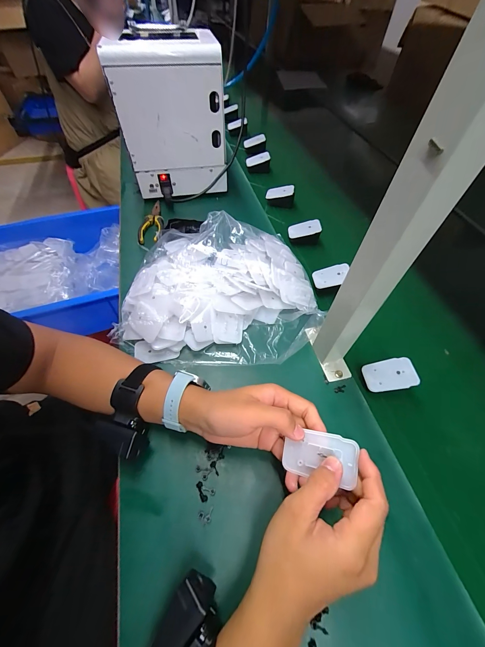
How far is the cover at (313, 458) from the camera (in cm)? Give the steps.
Edge pixels: (283, 445), (358, 468)
Real size parallel to the image plane ≈ 7.6 cm
Size in the image = √((358 − 283)² + (468 − 445)²) = 78 px
Focal length ≈ 260 px
Depth = focal length × real size / size in the image = 260 × 7.6 / 78 = 25.3 cm
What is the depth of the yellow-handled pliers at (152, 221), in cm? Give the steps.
Edge pixels: (160, 203), (138, 243)
Real size parallel to the image plane ≈ 10.4 cm
Size in the image = √((160 − 138)² + (243 − 203)²) = 46 px
Depth = focal length × real size / size in the image = 260 × 10.4 / 46 = 58.8 cm
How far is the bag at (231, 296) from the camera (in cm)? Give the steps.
Edge pixels: (121, 314), (325, 314)
Real size parallel to the image plane ≈ 36.3 cm
Size in the image = 325 − 121 = 204 px
Depth = focal length × real size / size in the image = 260 × 36.3 / 204 = 46.3 cm
